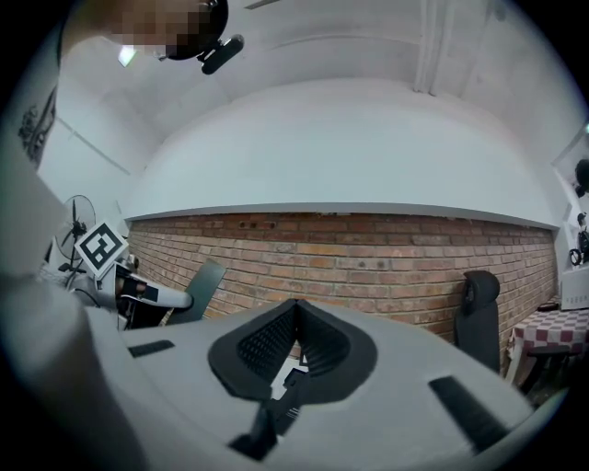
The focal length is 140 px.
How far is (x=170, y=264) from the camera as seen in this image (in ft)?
2.756

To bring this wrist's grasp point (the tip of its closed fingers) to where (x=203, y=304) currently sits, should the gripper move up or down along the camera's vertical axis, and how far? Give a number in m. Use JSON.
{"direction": "down", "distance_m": 0.059}

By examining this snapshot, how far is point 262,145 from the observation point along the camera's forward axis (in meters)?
0.777

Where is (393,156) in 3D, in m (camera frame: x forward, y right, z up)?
(0.542, 0.469, 0.366)

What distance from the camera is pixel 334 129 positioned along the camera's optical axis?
2.252 feet

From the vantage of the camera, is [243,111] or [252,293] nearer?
[252,293]

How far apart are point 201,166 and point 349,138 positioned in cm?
106.0

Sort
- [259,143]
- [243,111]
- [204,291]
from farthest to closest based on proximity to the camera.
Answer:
[243,111] → [259,143] → [204,291]

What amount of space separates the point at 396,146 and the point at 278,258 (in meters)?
0.837

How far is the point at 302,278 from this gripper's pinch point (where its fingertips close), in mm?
523

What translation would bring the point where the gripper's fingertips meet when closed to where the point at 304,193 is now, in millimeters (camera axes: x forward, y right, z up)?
(478, 40, 220)

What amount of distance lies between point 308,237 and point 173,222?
1197 mm

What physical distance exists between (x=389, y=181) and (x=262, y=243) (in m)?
0.668

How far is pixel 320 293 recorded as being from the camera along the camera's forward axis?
22.20 inches

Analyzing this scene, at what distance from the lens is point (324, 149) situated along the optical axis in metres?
0.646

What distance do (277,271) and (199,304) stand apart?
1.563ft

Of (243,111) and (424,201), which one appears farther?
(243,111)

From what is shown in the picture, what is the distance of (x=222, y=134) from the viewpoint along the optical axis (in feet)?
3.278

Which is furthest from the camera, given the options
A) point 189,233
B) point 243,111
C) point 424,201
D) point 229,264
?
point 243,111

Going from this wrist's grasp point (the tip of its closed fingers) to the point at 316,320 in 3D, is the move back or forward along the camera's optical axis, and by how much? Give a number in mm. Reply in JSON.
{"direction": "back", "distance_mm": 25}

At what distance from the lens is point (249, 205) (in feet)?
2.134

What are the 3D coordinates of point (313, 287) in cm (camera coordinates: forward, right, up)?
(58.1, 7.4, -24.2)

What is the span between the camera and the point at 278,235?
0.704 meters

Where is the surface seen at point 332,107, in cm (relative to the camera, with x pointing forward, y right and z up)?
(77.8, 26.0, 90.0)

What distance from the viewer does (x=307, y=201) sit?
569 millimetres

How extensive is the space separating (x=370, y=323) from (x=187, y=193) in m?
1.176

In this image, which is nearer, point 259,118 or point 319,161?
point 319,161
